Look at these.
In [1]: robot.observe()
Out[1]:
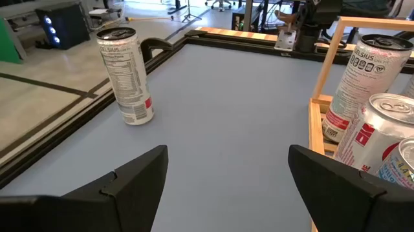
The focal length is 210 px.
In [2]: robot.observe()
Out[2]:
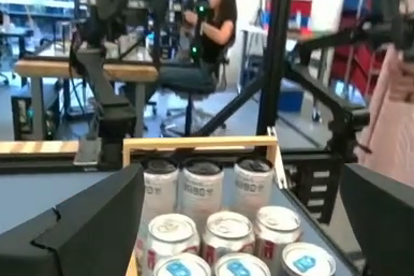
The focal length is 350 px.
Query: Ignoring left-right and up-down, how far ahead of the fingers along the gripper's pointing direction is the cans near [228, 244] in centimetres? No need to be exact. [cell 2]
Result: 21
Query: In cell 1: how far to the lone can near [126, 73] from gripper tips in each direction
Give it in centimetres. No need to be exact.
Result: 14 left, then 1 up, then 22 forward
